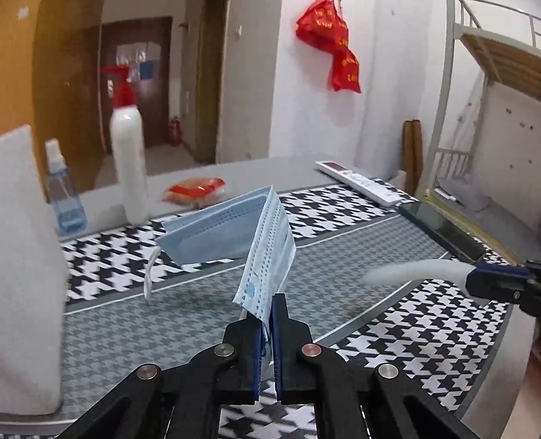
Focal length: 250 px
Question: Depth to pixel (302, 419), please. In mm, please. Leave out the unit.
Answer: 117

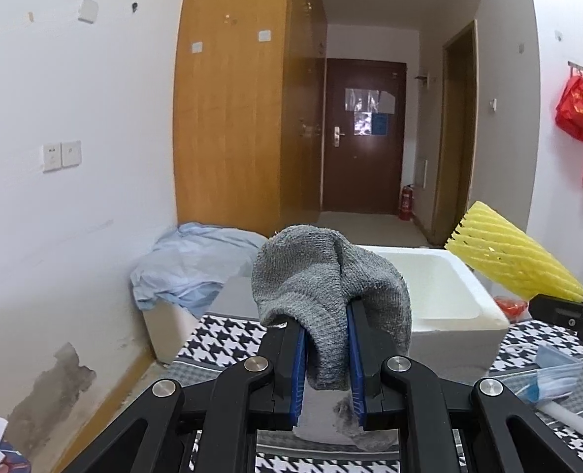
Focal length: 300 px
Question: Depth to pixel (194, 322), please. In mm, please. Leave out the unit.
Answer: 1162

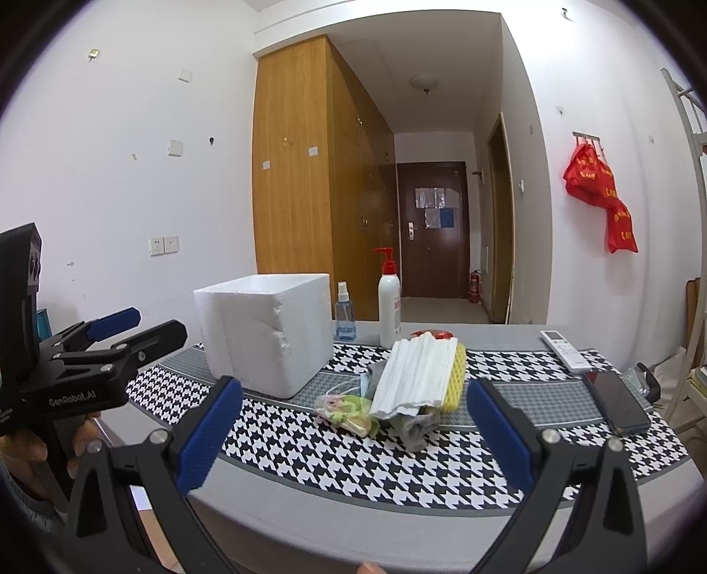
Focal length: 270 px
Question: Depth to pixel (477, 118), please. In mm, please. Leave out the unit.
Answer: 2624

